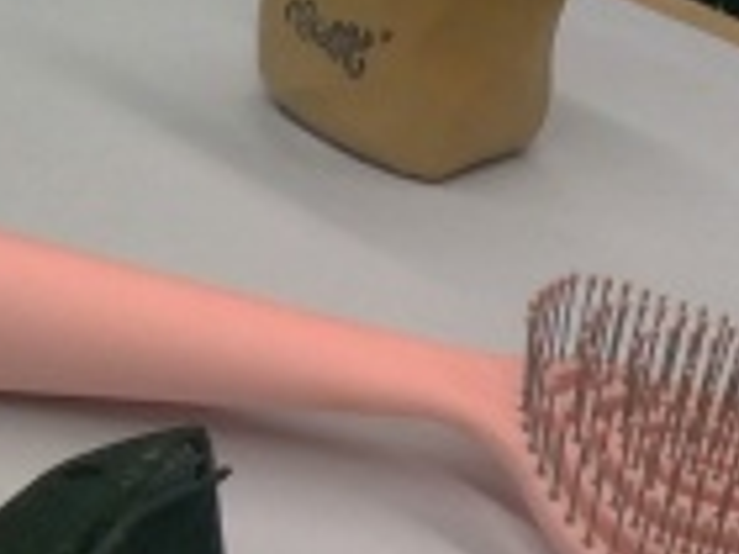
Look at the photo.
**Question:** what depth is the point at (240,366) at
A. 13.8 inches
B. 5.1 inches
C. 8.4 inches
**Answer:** C

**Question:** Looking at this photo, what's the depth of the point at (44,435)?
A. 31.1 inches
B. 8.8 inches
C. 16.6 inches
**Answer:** B

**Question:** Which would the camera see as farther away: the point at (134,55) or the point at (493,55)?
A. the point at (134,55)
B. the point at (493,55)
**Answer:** A

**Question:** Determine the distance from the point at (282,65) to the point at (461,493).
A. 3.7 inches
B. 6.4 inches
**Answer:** B

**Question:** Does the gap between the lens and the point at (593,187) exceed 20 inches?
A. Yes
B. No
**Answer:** B

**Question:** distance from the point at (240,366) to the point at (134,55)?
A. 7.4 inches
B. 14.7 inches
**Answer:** A

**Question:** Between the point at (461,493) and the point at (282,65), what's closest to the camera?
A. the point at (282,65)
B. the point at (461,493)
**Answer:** B

